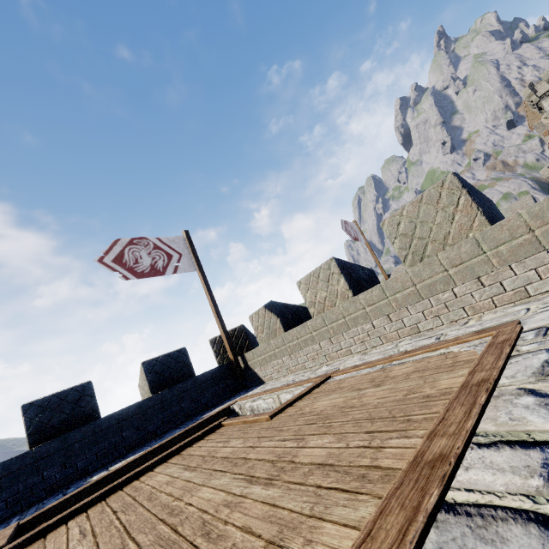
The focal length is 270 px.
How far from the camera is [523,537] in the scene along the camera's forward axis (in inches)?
31.3

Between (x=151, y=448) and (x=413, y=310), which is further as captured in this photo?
(x=151, y=448)

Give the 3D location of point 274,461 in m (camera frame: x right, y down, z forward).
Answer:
(0.00, 1.50, 2.21)

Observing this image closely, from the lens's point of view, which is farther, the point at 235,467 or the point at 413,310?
the point at 413,310

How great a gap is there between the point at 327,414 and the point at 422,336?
7.88 feet

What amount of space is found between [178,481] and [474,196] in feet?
17.1

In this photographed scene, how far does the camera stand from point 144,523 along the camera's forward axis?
213 cm

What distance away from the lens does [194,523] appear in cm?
177

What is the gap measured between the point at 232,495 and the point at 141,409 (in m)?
6.38

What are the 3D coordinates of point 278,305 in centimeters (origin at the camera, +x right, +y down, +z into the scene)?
(11, 88, 771)

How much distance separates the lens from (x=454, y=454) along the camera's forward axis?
1221 mm

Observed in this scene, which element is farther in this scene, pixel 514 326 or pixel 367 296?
pixel 367 296

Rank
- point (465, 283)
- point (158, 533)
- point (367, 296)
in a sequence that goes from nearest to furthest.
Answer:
1. point (158, 533)
2. point (465, 283)
3. point (367, 296)

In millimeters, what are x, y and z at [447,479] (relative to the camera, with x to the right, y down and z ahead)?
(697, 825, 1107)

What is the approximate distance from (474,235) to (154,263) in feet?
26.4

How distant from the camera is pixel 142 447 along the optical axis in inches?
258

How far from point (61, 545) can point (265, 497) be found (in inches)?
91.5

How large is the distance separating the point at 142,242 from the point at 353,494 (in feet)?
29.0

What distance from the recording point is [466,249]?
3848 mm

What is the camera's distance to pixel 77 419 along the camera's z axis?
655 cm

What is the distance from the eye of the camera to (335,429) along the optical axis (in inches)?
87.7

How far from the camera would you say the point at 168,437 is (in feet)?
20.5

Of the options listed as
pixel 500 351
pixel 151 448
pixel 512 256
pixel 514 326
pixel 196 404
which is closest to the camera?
pixel 500 351
